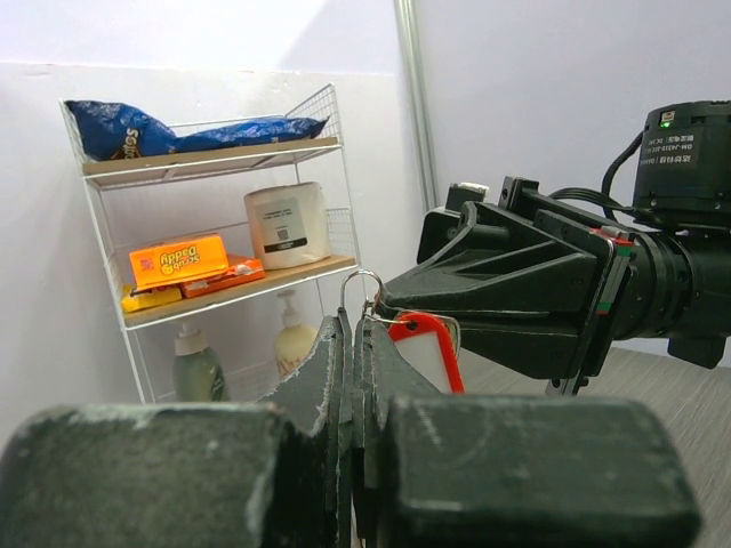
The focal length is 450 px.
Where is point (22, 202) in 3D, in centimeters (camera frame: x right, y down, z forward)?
(-46.0, -9.9, 59.2)

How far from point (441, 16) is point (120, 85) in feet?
2.098

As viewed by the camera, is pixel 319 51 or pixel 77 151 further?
pixel 319 51

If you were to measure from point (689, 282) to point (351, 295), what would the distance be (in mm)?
757

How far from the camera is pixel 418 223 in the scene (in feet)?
3.462

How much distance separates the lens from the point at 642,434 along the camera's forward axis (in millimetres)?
32

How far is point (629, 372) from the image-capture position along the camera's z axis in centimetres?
68.9

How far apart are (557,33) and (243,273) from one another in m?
0.663

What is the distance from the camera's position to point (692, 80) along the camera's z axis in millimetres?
635

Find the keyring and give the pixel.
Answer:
(363,280)

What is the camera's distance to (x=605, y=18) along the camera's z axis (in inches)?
27.53

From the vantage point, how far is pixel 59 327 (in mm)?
625

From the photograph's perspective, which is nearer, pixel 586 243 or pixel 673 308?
pixel 586 243

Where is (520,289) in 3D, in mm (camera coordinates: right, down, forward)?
(55, 5, 159)

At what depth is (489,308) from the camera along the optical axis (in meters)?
0.160

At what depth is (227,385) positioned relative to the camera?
0.687m

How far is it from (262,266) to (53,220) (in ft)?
0.971

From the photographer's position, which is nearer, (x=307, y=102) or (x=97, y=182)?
(x=97, y=182)
